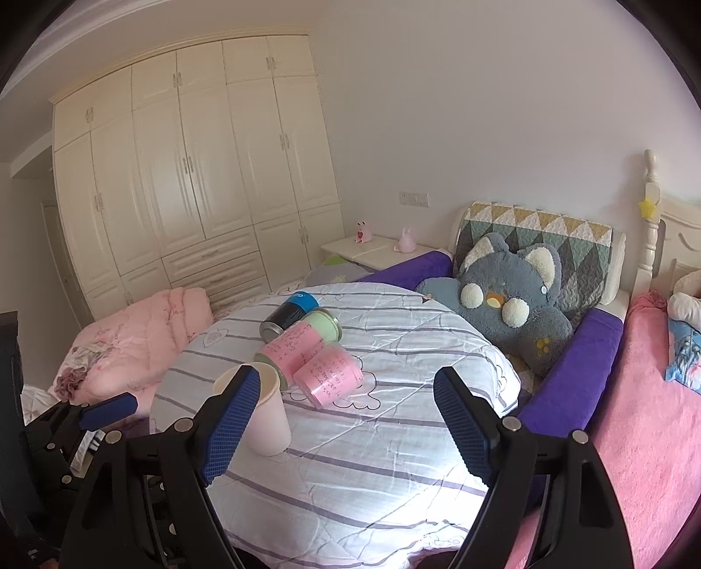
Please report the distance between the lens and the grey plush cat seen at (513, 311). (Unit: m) approximately 0.713 meters
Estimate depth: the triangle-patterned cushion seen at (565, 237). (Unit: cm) approximately 67.4 centimeters
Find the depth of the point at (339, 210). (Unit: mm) approximately 2342 millimeters
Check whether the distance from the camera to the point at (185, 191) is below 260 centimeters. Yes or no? yes
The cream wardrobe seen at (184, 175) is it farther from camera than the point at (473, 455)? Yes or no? yes
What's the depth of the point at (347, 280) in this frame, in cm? approximately 140.1 centimeters
